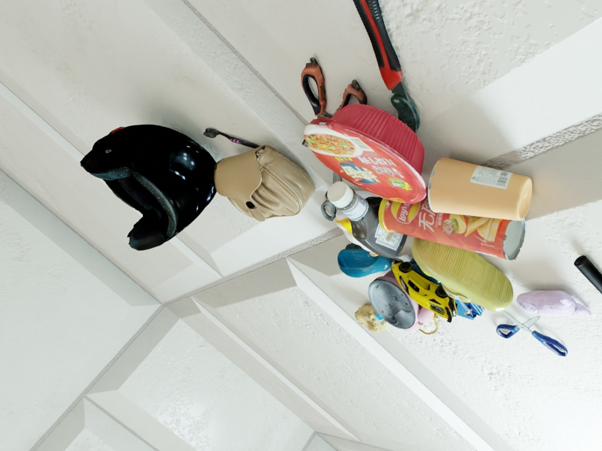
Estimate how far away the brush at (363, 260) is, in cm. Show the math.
Edge pixels: (340, 250), (389, 269)
True size parallel to the image plane ≈ 10.1 cm
Size in pixels = √((389 − 340)² + (269 − 250)²) = 53 px
Focal length ≈ 580 px
Depth = focal length × true size ÷ size in pixels = 580 × 10.1 ÷ 53 = 110.5 cm
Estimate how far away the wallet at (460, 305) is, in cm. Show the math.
Edge pixels: (410, 262), (483, 312)
True size parallel to the image plane ≈ 16.1 cm
Size in pixels = √((483 − 410)² + (312 − 262)²) = 88 px
Depth = focal length × true size ÷ size in pixels = 580 × 16.1 ÷ 88 = 106.1 cm
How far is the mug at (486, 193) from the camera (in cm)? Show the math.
Edge pixels: (428, 184), (532, 194)
True size parallel to the image plane ≈ 14.0 cm
Size in pixels = √((532 − 428)² + (194 − 184)²) = 104 px
Depth = focal length × true size ÷ size in pixels = 580 × 14.0 ÷ 104 = 78.1 cm
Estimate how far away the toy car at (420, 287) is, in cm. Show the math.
Edge pixels: (391, 264), (456, 314)
True size parallel to the image plane ≈ 14.6 cm
Size in pixels = √((456 − 391)² + (314 − 264)²) = 82 px
Depth = focal length × true size ÷ size in pixels = 580 × 14.6 ÷ 82 = 103.3 cm
